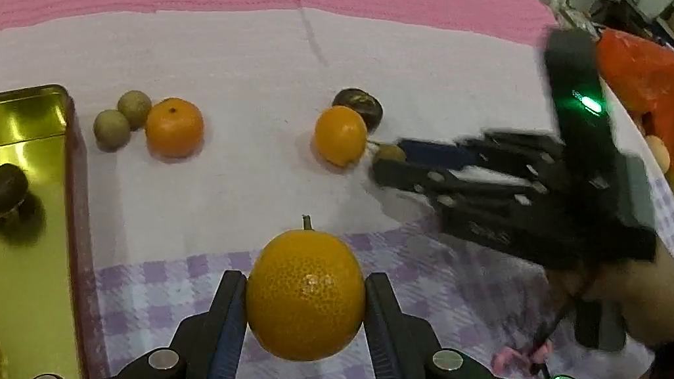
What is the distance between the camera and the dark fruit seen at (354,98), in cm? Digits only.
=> 32.4
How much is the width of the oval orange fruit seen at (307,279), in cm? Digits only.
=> 3.2
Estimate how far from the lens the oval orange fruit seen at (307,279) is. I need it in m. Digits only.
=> 0.102
